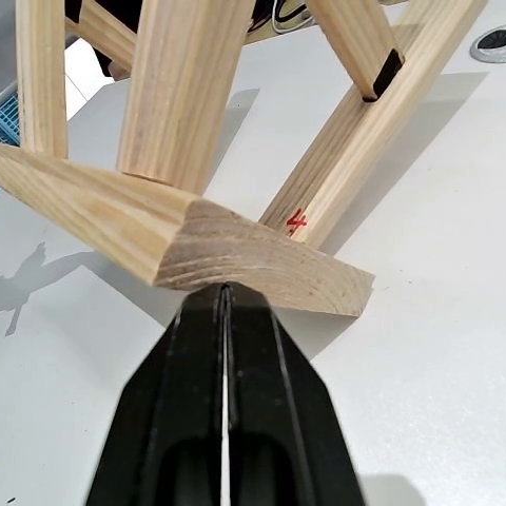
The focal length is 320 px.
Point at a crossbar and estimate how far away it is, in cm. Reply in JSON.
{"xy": [351, 26], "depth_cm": 14.4}
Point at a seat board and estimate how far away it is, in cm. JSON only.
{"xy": [99, 216], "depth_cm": 10.4}
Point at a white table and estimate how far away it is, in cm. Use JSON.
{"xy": [456, 347], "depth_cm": 15.0}
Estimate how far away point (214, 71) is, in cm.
10.5
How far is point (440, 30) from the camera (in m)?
0.162
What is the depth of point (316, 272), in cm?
13.7
